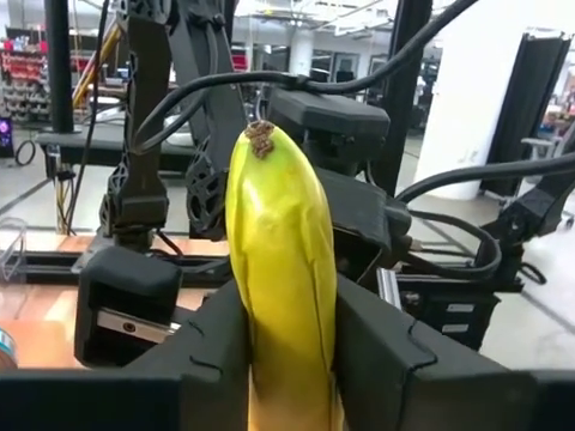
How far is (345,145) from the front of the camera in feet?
0.701

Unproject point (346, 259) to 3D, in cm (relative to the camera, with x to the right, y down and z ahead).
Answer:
(2.5, 1.9, 17.0)

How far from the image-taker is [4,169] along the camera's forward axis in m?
3.953

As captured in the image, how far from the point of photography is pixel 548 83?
142.66 inches

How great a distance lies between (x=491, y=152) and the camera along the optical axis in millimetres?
4032

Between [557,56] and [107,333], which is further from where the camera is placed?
[557,56]

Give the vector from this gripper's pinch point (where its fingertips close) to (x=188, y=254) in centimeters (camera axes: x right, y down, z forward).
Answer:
(-16.3, 4.4, 51.4)

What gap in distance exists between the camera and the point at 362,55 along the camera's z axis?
4159mm

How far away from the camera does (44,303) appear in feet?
1.597

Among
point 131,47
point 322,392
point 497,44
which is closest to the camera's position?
point 322,392

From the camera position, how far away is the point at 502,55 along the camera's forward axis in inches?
139.68

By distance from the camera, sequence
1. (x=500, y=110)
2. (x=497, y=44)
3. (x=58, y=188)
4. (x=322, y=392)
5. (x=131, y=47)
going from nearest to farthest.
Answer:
(x=322, y=392) < (x=131, y=47) < (x=58, y=188) < (x=497, y=44) < (x=500, y=110)

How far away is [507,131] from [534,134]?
22.5 cm

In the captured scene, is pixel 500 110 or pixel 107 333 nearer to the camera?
pixel 107 333

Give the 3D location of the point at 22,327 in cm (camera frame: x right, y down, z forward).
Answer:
(-25.8, 10.9, 35.2)

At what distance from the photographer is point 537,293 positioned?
8.595ft

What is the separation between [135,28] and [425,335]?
0.423m

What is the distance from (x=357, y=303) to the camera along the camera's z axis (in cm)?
8.7

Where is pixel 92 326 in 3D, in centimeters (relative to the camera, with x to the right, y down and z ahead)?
(-8.6, 4.9, 16.4)

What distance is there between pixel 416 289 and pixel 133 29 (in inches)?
21.50

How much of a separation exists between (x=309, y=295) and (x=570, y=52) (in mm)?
4835

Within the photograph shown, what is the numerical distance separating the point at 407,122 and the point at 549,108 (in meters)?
4.323

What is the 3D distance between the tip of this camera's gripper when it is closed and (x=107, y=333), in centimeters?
11.1

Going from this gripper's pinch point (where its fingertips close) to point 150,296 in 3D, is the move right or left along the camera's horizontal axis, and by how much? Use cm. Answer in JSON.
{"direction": "left", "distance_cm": 5.8}

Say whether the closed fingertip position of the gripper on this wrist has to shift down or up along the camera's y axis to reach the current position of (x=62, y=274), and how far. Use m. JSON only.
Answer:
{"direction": "down", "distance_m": 0.066}

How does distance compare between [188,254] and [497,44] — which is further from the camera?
[497,44]

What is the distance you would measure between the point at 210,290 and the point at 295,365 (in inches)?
20.11
